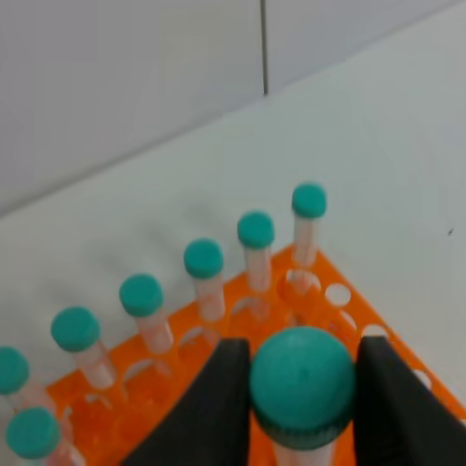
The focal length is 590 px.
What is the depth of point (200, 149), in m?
0.52
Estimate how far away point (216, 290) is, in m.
0.32
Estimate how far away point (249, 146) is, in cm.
52.9
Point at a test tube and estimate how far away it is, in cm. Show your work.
Location: (301, 374)
Opposite edges: (249, 388), (354, 388)
Size in the image = 354 - 249 = 105 px
Real size: about 2.0 cm
Depth = focal length * real size / size in the image = 590 * 2.0 / 105 = 11.2 cm
